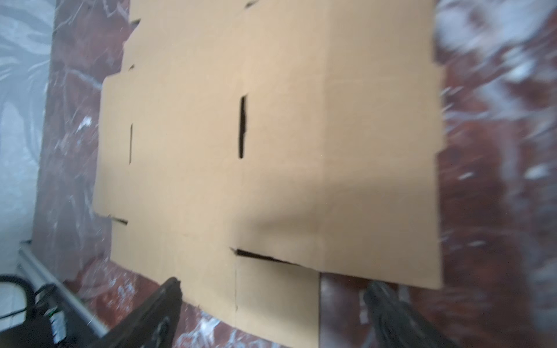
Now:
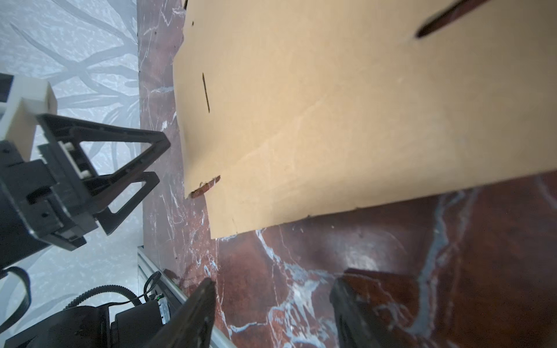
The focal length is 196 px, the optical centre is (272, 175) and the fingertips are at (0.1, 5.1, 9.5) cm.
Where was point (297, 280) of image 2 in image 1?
[205, 316]
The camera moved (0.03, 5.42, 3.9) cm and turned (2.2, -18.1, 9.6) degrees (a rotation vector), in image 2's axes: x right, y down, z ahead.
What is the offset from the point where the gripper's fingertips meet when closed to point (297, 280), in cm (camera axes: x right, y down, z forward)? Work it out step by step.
Match in image 1: (205, 316)
Lens distortion: small, but non-square pixels can throw off triangulation
Depth by eye ~ 11.6 cm
Right of the camera ~ 1.5 cm
Down from the camera ~ 5.8 cm
Offset = (right, down, depth) - fingertips = (1.5, 5.8, 11.6) - (0.1, 5.1, 9.5) = (1.4, 0.7, 2.1) cm
Between the fingers? no
